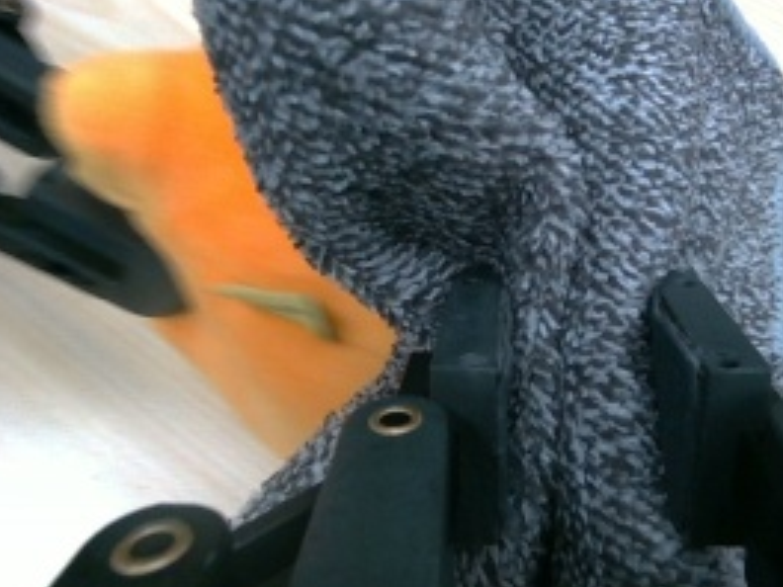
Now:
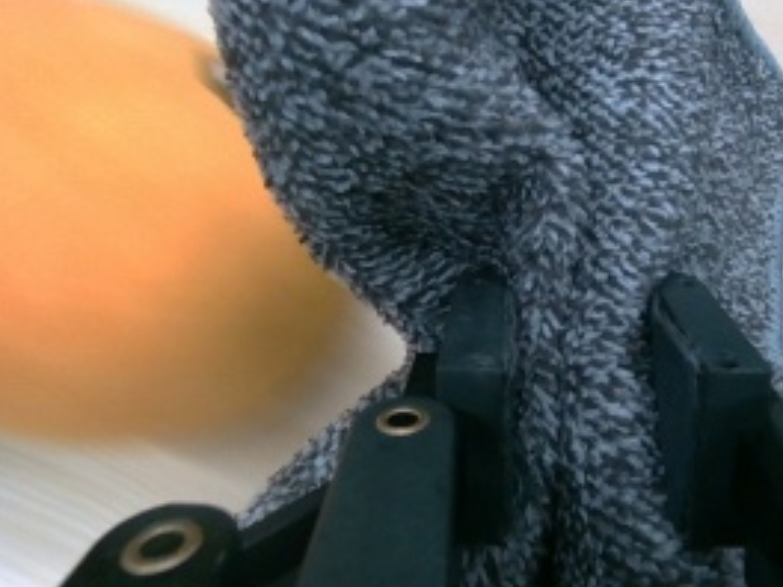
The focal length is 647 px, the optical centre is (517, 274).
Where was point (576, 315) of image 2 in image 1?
moved
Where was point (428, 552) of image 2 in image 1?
on the gripper
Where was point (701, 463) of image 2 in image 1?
on the gripper
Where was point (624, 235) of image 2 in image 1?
moved
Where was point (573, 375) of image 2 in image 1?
moved
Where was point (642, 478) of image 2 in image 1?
moved
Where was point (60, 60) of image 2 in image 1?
hidden
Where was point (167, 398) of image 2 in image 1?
hidden
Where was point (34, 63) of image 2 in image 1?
hidden
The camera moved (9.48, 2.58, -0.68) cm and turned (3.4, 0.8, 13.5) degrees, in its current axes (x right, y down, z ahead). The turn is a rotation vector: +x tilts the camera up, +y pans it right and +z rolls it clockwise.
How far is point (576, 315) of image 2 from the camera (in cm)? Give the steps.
Same point in image 1: it moved, so can't triangulate
Depth by eye ≈ 8.9 cm
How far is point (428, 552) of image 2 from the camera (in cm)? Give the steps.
Same point in image 1: it moves with the camera, so can't triangulate
Depth by eye ≈ 5.2 cm
